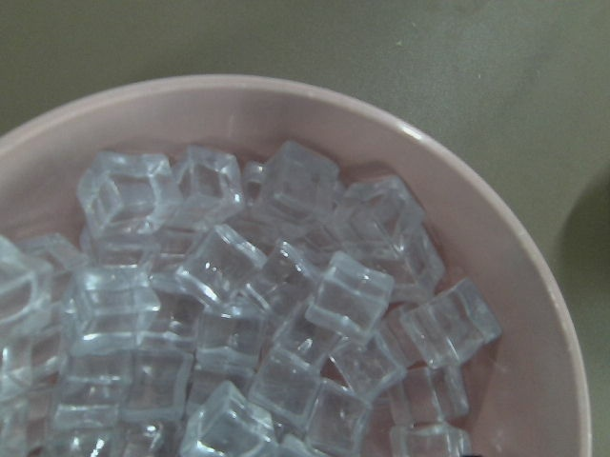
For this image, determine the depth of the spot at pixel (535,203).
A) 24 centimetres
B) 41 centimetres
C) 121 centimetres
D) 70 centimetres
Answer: A
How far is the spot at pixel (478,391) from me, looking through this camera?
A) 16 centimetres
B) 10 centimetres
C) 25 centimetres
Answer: A
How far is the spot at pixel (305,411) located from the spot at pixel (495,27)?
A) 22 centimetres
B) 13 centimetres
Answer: A
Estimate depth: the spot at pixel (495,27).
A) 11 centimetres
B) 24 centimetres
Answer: B
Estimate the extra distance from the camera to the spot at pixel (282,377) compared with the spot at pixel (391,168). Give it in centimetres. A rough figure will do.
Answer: 2 centimetres
